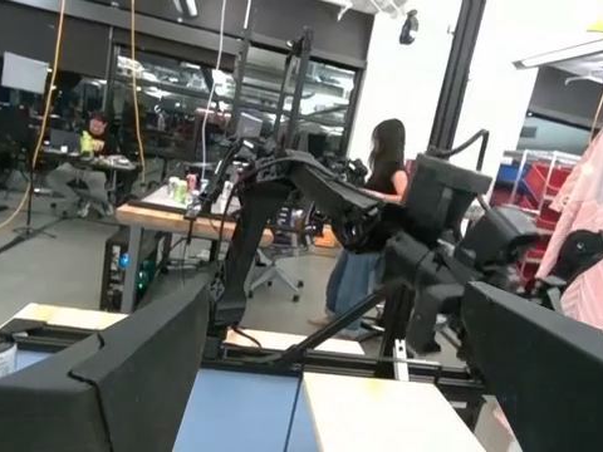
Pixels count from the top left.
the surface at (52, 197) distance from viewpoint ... 372.8 centimeters
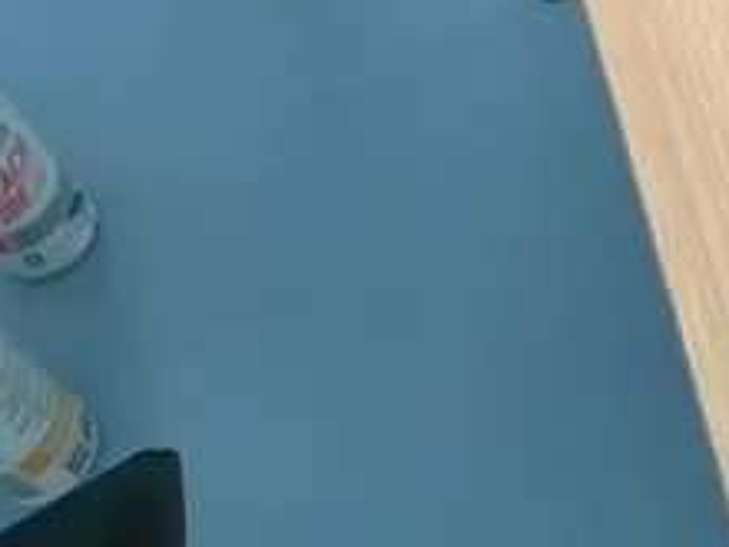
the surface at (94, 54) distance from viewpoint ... 69.8 centimeters
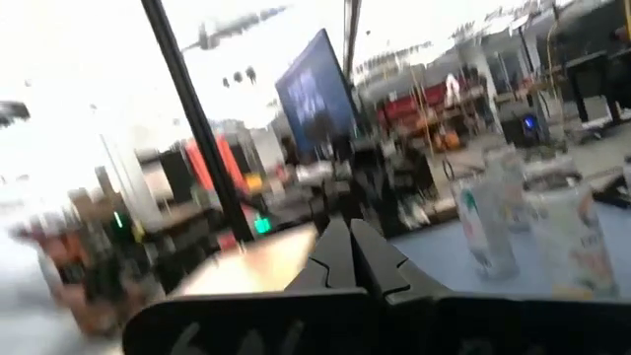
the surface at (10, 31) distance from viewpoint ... 291.1 centimeters
